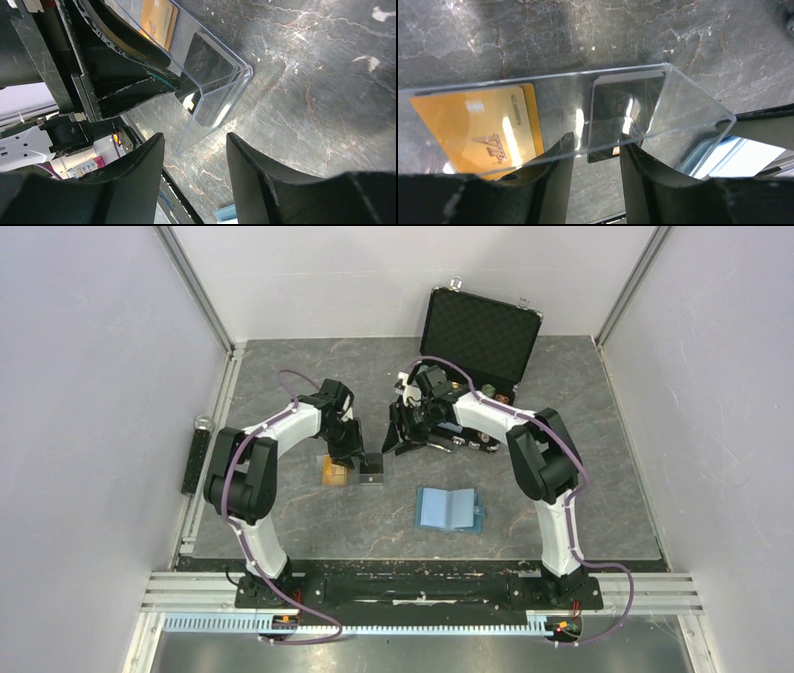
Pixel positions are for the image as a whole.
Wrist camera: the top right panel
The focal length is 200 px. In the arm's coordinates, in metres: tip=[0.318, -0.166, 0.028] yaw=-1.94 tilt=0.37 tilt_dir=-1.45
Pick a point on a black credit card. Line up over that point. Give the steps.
Black credit card: at (617, 112)
Going straight down, the gripper lands at: (591, 126)
Offset right in the image: about 0.021 m
Offset up in the image: about 0.008 m
Image right, in the arm's axes = (cos(yaw), sin(yaw)) = (cos(-1.94), sin(-1.94)) = (-0.361, -0.933)
Image up, in the arm's axes = (-sin(yaw), cos(yaw)) = (0.933, -0.361)
Move = offset right * image right + offset up * image up = 0.021 * (-0.361, -0.933) + 0.008 * (0.933, -0.361) = (0.000, -0.022) m
Goal = tip + move = (0.318, -0.166) + (0.000, -0.022) = (0.318, -0.188) m
Length of the move = sqrt(0.000^2 + (-0.022)^2) = 0.022 m
Lined up to begin with (within 0.02 m)? 0.022 >= 0.02, so no
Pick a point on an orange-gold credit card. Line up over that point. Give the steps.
Orange-gold credit card: at (475, 126)
Going straight down, the gripper lands at: (591, 126)
Offset right in the image: about -0.075 m
Offset up in the image: about 0.022 m
Image right, in the arm's axes = (cos(yaw), sin(yaw)) = (cos(-1.94), sin(-1.94)) = (-0.361, -0.933)
Image up, in the arm's axes = (-sin(yaw), cos(yaw)) = (0.933, -0.361)
Move = offset right * image right + offset up * image up = -0.075 * (-0.361, -0.933) + 0.022 * (0.933, -0.361) = (0.048, 0.062) m
Goal = tip + move = (0.318, -0.166) + (0.048, 0.062) = (0.366, -0.104) m
Length of the move = sqrt(0.048^2 + 0.062^2) = 0.078 m
Lined up to begin with (within 0.02 m)? 0.078 >= 0.02, so no
